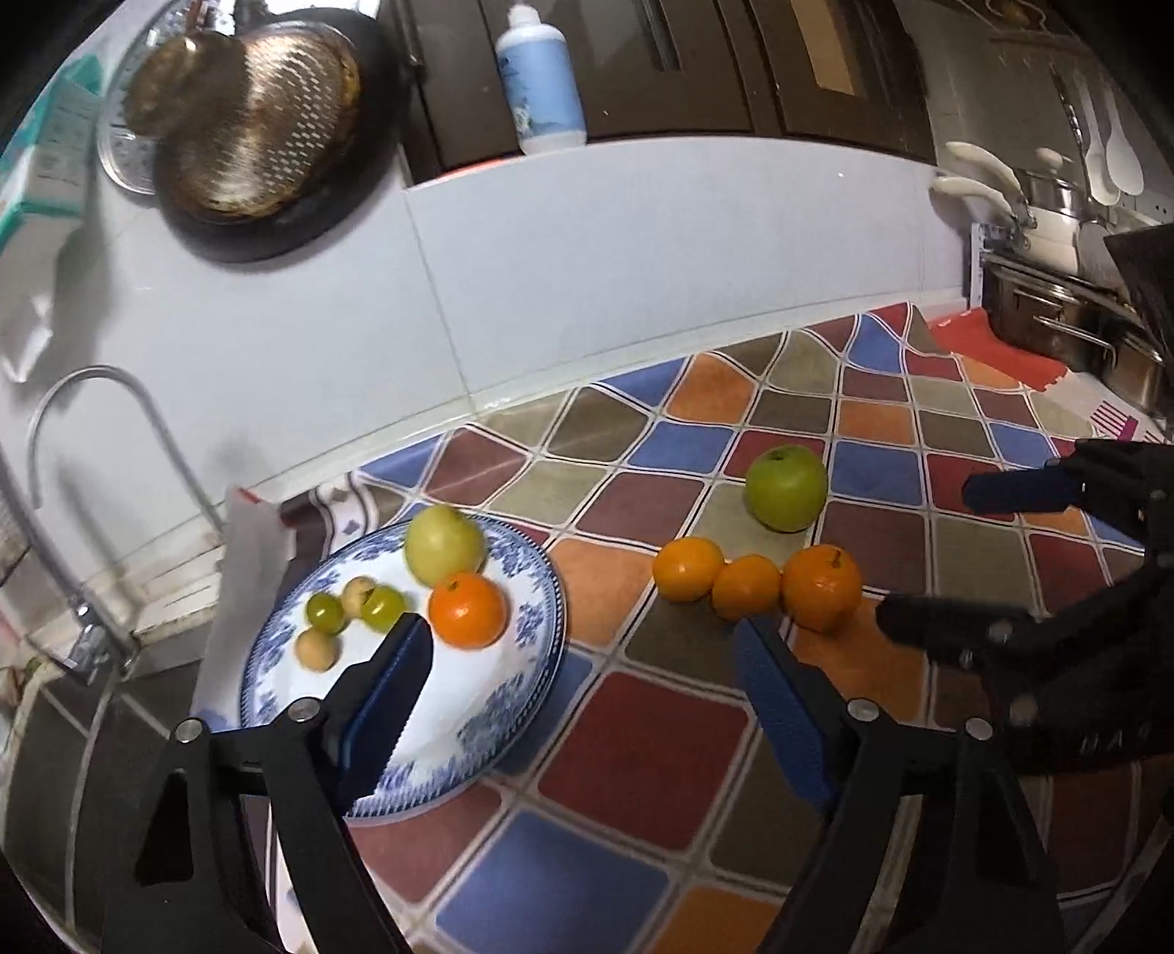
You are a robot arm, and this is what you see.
Is the horizontal gap from the green fruit near (x=784, y=494) to the left edge bigger than half the image width? Yes
If the green fruit near (x=784, y=494) were pushed to the left in the image, would it end up nearer the photo's centre? Yes
